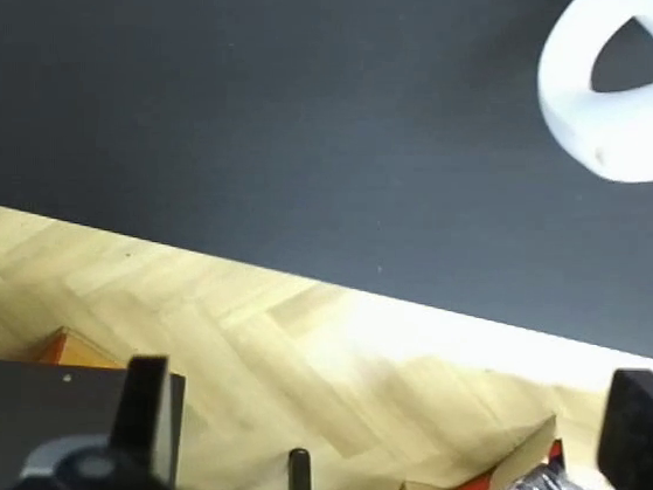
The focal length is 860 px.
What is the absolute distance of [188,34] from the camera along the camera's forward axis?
1.609ft

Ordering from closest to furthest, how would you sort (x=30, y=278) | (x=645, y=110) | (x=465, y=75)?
(x=645, y=110), (x=465, y=75), (x=30, y=278)

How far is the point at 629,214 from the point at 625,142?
0.801 ft

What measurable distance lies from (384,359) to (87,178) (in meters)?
1.21

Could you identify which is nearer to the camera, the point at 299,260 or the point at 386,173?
the point at 386,173

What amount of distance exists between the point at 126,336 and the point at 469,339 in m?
0.66

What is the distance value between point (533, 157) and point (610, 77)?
62mm

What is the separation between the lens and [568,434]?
1783 mm

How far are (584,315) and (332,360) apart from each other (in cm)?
108.5

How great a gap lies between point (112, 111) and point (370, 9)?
16.3 centimetres

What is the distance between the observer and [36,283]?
1.55m

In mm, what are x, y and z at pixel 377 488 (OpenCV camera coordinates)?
(114, 551, 1935)

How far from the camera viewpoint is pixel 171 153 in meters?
0.54

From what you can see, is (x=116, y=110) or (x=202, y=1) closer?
(x=202, y=1)

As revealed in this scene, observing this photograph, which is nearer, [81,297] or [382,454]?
[81,297]

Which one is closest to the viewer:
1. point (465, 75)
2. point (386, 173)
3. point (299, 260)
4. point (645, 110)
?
point (645, 110)

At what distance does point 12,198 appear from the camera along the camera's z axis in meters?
0.55

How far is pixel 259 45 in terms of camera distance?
497mm

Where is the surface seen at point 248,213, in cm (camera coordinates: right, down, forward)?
(-5.2, -2.1, 56.6)

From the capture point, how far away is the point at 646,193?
1.879 feet

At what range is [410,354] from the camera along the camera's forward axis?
169.1cm

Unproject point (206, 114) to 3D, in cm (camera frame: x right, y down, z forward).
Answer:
(-7.4, -7.9, 52.1)

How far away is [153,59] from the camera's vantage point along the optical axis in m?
0.50
